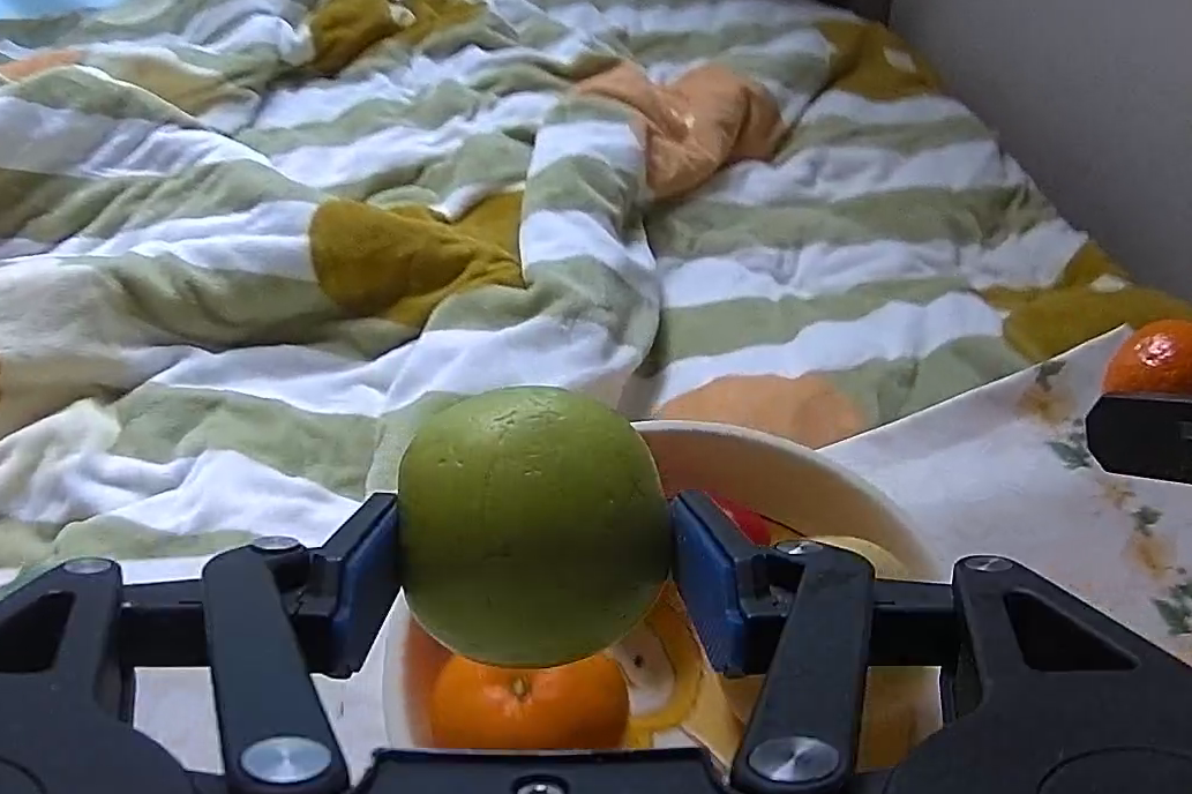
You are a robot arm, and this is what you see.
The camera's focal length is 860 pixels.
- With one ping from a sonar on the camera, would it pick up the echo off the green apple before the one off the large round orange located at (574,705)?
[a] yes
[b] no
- a
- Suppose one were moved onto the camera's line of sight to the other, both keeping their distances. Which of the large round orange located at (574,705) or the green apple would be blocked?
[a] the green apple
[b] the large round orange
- b
